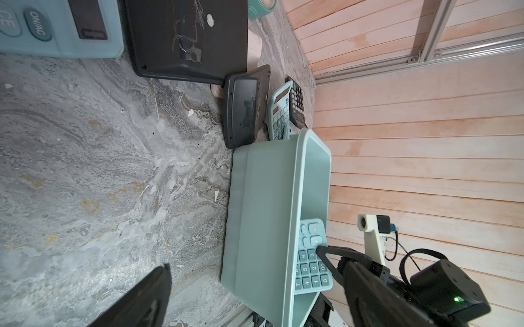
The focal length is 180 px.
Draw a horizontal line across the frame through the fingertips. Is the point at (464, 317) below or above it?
below
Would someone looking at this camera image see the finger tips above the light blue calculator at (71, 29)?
no
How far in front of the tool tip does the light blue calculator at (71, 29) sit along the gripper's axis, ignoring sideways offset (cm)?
10.4cm
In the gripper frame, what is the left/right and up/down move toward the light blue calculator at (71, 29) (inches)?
5.4in left, then 4.4in up
